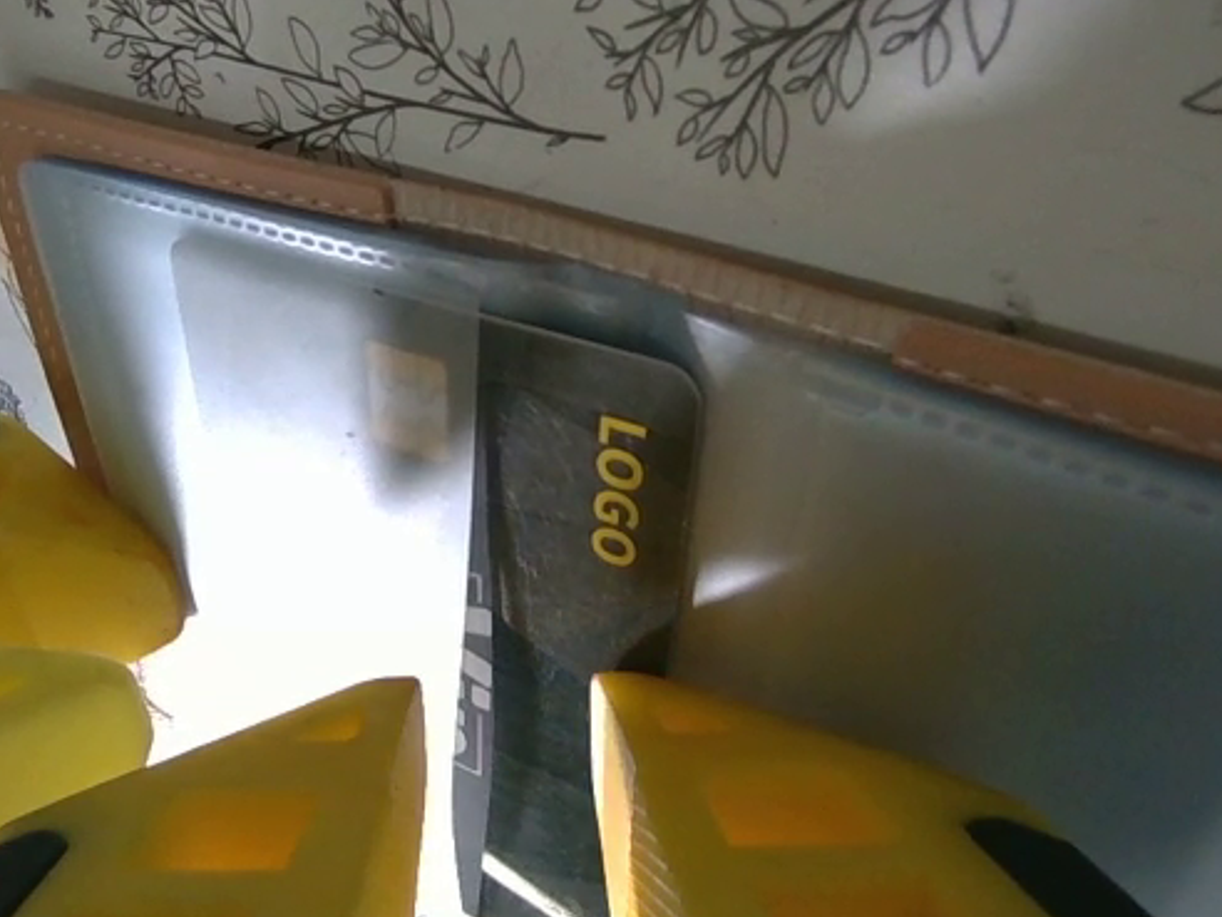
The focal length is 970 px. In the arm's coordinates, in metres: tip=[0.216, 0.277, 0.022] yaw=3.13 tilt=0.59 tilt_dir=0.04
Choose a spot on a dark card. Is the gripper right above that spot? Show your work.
Dark card: pixel (582, 503)
Going straight down, the gripper lands at: (555, 670)
Offset right in the picture ≈ 0.004 m
Offset up in the picture ≈ 0.022 m
Picture right, in the arm's axes = (cos(yaw), sin(yaw)) = (cos(3.13), sin(3.13)) = (-1.000, 0.012)
Picture up, in the arm's axes = (-sin(yaw), cos(yaw)) = (-0.012, -1.000)
Move = offset right * picture right + offset up * picture up = 0.004 * (-1.000, 0.012) + 0.022 * (-0.012, -1.000) = (-0.004, -0.022) m
Goal = tip + move = (0.216, 0.277) + (-0.004, -0.022) = (0.212, 0.255) m
Distance to move = sqrt((-0.004)^2 + (-0.022)^2) = 0.022 m
Lined up (within 0.02 m)? 0.022 >= 0.02, so no
